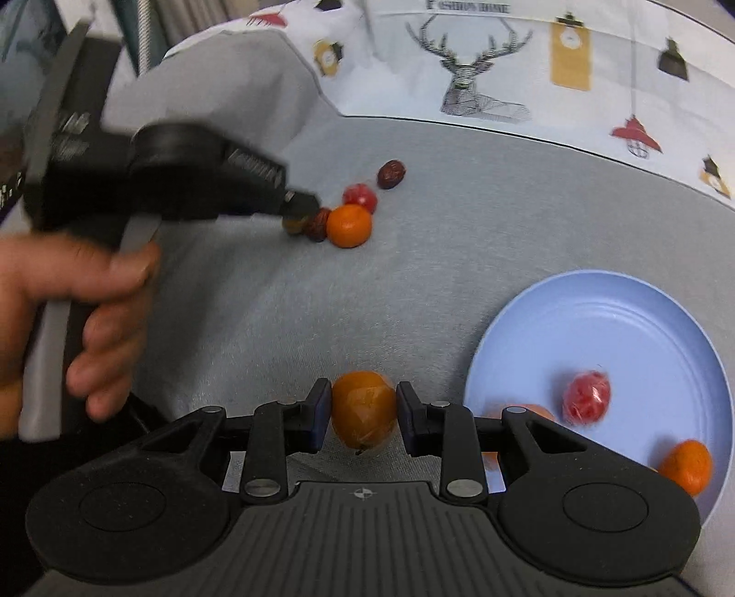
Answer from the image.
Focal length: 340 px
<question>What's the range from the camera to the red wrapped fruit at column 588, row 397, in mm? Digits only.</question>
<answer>154</answer>
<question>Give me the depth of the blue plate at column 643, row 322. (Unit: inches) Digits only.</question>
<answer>7.4</answer>
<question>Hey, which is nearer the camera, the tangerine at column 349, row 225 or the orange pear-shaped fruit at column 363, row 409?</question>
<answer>orange pear-shaped fruit</answer>
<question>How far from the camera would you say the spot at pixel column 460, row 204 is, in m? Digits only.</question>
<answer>0.298</answer>
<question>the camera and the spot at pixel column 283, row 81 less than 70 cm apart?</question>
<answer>yes</answer>
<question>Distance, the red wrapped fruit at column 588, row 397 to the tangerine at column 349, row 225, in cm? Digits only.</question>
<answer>21.1</answer>
